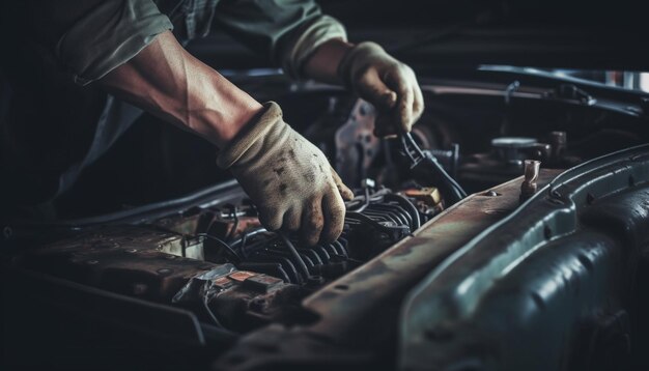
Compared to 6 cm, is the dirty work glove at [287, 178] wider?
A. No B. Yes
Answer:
B
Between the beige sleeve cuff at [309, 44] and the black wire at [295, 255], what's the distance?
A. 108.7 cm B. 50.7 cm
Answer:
B
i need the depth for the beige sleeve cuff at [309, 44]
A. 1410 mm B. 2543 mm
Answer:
A
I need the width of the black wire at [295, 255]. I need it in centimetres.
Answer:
0.7 cm
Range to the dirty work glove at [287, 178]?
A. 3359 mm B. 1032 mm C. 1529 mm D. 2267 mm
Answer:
B
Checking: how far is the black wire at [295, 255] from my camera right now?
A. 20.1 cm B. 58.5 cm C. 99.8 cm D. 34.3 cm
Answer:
C
